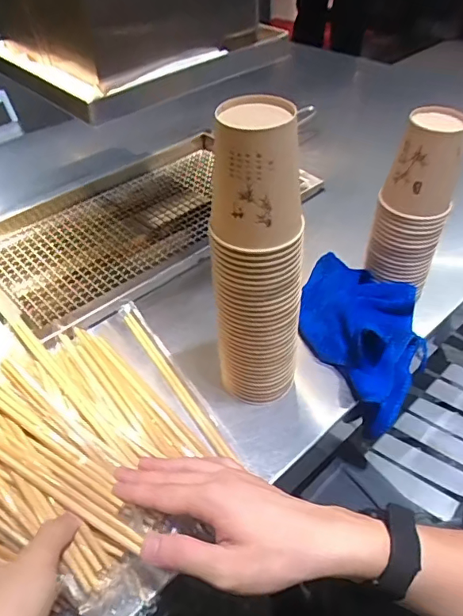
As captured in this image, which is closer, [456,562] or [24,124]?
[456,562]

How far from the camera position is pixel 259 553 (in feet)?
1.02

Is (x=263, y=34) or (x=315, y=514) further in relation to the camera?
(x=263, y=34)

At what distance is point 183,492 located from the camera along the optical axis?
1.108 feet

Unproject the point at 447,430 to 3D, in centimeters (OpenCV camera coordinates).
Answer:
(33.4, 18.9, 75.8)

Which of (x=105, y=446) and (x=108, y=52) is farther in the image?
(x=108, y=52)

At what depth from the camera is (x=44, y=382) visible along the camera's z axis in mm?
457

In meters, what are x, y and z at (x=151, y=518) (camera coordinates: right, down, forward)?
(-0.060, 0.157, 0.366)

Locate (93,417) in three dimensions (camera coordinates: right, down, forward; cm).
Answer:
(-12.4, 9.9, 44.2)

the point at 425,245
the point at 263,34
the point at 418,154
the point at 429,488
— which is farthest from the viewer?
the point at 429,488

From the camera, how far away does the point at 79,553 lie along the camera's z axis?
0.34m

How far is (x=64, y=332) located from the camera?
0.54 m

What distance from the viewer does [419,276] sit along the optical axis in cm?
55.5

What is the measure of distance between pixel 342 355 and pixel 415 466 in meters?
0.33

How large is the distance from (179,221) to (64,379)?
1.082 ft

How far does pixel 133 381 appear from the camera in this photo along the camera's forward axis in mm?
495

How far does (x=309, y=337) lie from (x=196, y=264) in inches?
7.11

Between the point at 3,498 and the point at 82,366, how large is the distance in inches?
5.79

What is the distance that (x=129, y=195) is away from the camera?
78.1 centimetres

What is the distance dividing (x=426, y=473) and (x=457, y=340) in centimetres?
28.0

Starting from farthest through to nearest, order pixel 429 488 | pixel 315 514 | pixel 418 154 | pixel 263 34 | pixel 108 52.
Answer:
pixel 108 52 > pixel 429 488 > pixel 263 34 > pixel 418 154 > pixel 315 514

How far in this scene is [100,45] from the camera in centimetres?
93.6

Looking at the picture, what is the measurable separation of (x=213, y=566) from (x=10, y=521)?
0.17m
